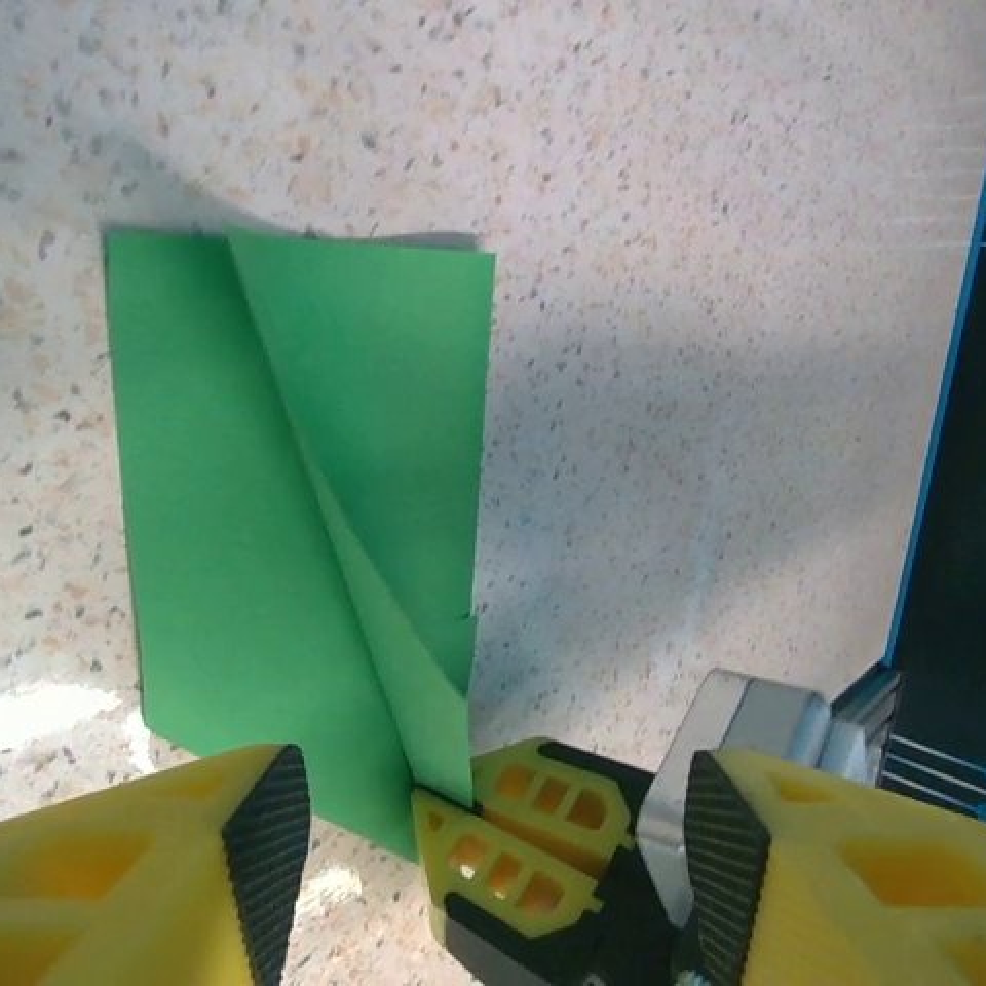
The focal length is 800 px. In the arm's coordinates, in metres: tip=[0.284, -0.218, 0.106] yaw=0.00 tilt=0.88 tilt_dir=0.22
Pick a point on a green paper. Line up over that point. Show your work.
Green paper: pixel (300, 378)
Where the gripper would land: (113, 572)
Offset right in the image ~ 0.045 m
Offset up in the image ~ 0.032 m
Image right, in the arm's axes = (cos(yaw), sin(yaw)) = (cos(0.00), sin(0.00)) = (1.000, 0.000)
Image up, in the arm's axes = (-sin(yaw), cos(yaw)) = (0.000, 1.000)
Move = offset right * image right + offset up * image up = 0.045 * (1.000, 0.000) + 0.032 * (0.000, 1.000) = (0.045, 0.032) m
Goal = tip + move = (0.284, -0.218) + (0.045, 0.032) = (0.329, -0.186) m
Length of the move = sqrt(0.045**2 + 0.032**2) = 0.055 m
Lined up to begin with (within 0.02 m)? 0.055 >= 0.02, so no
